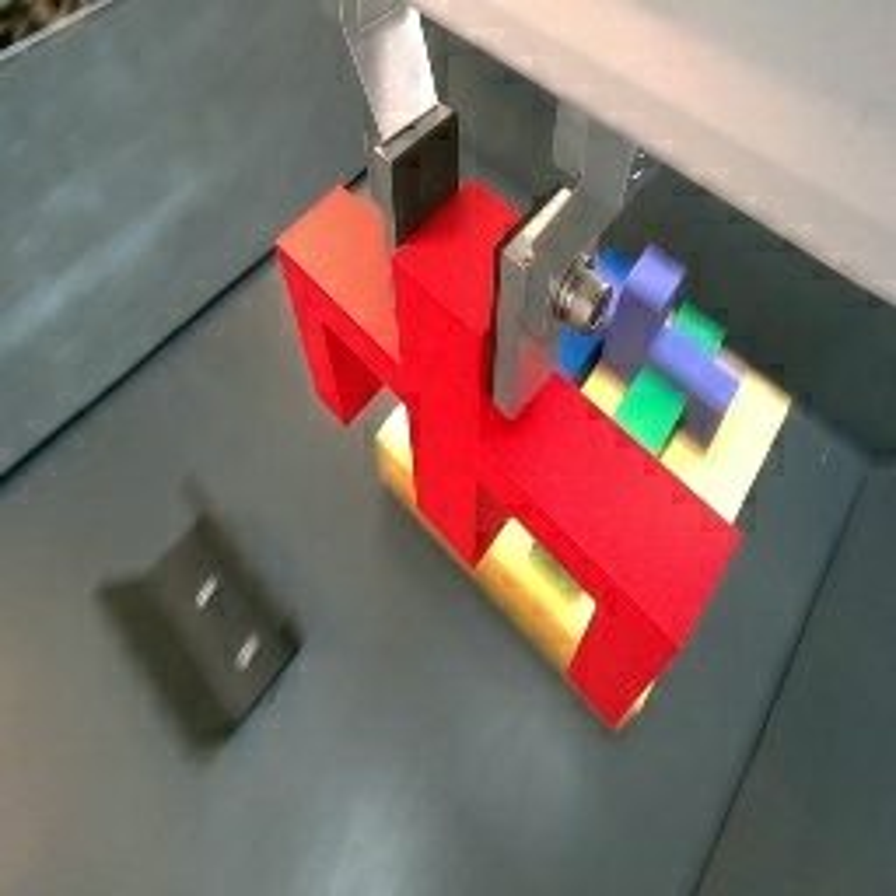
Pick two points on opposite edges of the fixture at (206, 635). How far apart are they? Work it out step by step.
True size ≈ 11.8 cm
Edges: (154, 564), (256, 702)
Size in pixels = √((256 − 154)² + (702 − 564)²) = 172 px
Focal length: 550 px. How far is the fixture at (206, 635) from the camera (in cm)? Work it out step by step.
Distance from the camera = focal length × true size ÷ size in pixels = 550 × 11.8 ÷ 172 = 37.7 cm
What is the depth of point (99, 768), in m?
0.37
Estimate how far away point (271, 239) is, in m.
0.56
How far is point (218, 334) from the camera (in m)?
0.52
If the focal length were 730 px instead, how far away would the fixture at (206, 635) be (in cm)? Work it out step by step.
Distance from the camera = focal length × true size ÷ size in pixels = 730 × 11.8 ÷ 172 = 50.1 cm
